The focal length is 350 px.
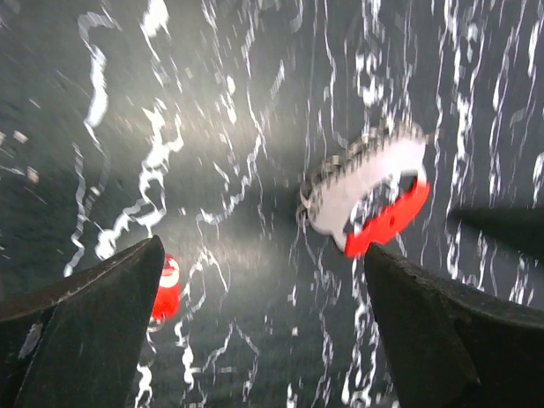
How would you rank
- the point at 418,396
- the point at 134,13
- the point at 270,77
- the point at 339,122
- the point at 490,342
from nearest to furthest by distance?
the point at 490,342 < the point at 418,396 < the point at 134,13 < the point at 270,77 < the point at 339,122

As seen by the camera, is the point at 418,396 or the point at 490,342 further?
the point at 418,396

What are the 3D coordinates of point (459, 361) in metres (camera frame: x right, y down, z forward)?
(0.042, 0.035, 0.076)

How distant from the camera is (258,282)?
0.957 feet

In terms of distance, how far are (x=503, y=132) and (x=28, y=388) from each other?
0.480 m

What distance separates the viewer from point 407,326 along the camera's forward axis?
0.343 ft

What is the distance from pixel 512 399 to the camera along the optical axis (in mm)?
64

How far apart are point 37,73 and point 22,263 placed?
12.1 centimetres

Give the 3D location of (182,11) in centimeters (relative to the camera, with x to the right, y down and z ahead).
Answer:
(-6.3, -13.6, 24.0)

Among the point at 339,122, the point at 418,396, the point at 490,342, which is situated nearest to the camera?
the point at 490,342

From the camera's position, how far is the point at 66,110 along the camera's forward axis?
218 millimetres

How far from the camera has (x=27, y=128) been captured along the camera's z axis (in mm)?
210

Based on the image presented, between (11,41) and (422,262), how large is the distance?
395 mm

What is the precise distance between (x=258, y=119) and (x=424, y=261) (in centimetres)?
23.9

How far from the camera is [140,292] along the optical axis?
122 millimetres

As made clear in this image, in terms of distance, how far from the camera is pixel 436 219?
1.227 feet

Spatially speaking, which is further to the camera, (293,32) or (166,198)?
(293,32)

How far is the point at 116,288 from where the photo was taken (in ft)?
0.338

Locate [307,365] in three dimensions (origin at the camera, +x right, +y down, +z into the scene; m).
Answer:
(0.033, 0.151, 0.324)

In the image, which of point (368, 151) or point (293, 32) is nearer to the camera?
point (293, 32)

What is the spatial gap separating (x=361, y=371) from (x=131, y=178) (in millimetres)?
292

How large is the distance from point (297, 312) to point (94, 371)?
23.9cm

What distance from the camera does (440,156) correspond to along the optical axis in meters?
0.365
